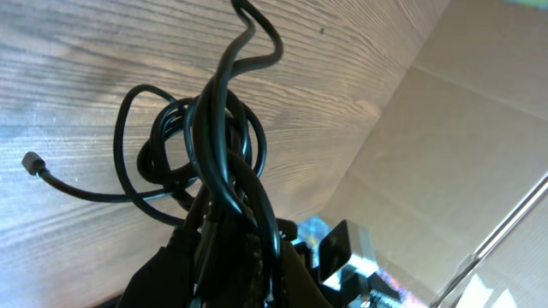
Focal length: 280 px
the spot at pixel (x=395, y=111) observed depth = 0.843 metres
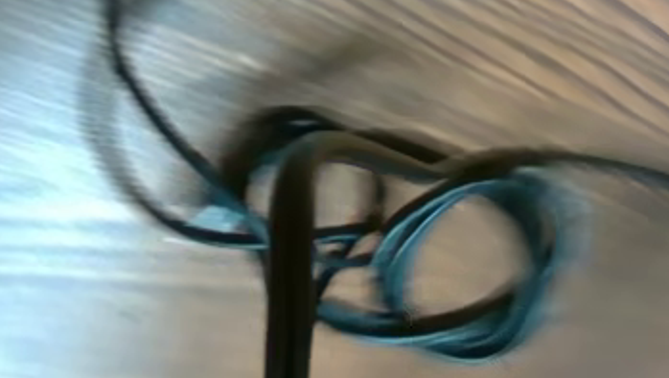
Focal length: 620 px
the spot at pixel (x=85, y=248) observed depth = 0.270 metres
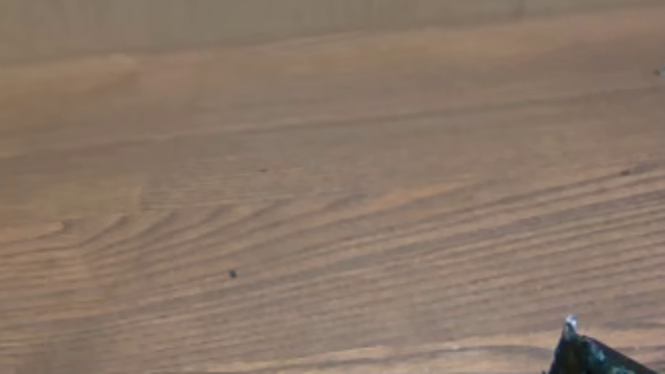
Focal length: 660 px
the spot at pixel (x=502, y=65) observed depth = 0.557 metres
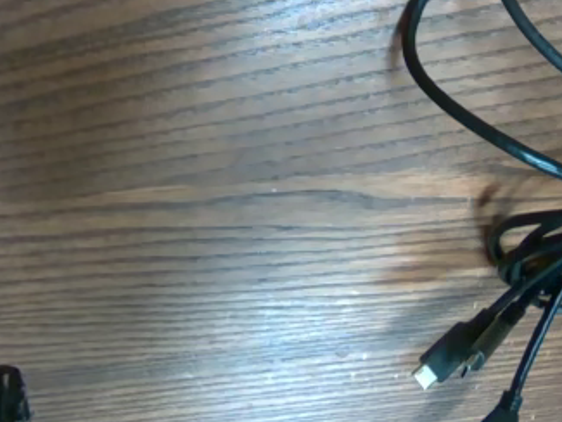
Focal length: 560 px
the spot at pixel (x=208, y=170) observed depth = 0.208 metres
